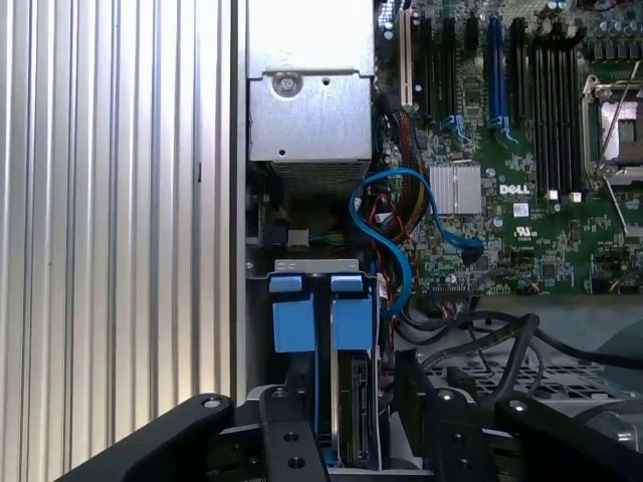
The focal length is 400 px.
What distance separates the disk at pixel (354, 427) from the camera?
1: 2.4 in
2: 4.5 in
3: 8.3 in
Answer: 3: 8.3 in
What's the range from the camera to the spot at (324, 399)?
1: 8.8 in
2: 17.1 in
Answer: 1: 8.8 in
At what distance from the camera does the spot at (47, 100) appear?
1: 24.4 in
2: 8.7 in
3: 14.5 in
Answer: 3: 14.5 in
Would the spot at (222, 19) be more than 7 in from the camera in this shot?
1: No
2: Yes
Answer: 2: Yes
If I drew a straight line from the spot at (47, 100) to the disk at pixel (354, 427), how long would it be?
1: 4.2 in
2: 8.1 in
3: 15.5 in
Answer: 3: 15.5 in
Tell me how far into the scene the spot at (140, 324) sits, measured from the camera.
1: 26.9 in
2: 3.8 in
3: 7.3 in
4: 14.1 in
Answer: 4: 14.1 in
